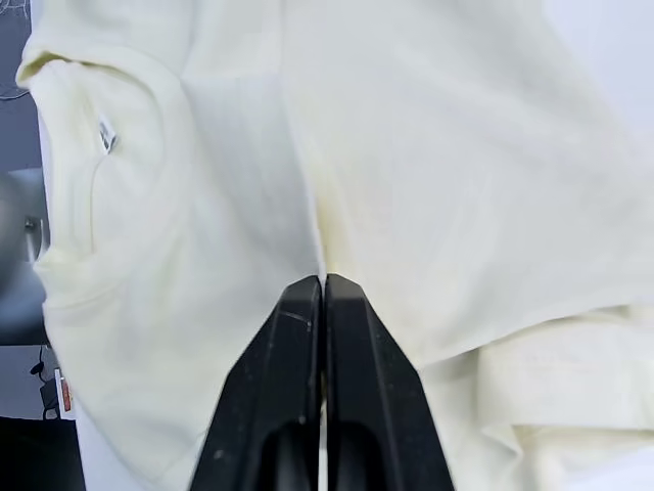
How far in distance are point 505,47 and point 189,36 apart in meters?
0.162

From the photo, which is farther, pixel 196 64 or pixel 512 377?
pixel 196 64

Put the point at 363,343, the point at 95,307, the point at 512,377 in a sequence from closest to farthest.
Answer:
the point at 363,343 < the point at 512,377 < the point at 95,307

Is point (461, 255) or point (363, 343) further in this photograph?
point (461, 255)

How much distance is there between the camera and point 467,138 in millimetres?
128

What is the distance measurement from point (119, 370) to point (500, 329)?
15.5cm

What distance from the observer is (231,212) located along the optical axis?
138 mm

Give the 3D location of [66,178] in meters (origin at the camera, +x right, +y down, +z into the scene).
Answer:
(-0.128, -0.042, 0.153)

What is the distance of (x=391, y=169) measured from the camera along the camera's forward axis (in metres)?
0.129

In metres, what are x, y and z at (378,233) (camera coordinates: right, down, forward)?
(0.020, -0.011, 0.122)

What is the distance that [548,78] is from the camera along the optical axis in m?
0.128

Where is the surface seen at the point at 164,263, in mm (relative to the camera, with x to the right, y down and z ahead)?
(-75, 0, 143)

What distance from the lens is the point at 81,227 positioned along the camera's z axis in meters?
0.151

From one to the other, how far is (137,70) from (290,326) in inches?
7.28

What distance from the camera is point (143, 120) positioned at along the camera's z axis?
0.541 feet

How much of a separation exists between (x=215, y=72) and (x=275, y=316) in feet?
0.470

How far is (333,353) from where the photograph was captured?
6.3cm

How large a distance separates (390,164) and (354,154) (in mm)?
16

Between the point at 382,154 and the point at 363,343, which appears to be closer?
the point at 363,343

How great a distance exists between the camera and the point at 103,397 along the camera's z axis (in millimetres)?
131

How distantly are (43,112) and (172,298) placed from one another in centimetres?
12.7

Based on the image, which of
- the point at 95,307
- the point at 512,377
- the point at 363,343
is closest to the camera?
the point at 363,343

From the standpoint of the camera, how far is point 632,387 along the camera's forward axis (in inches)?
4.09
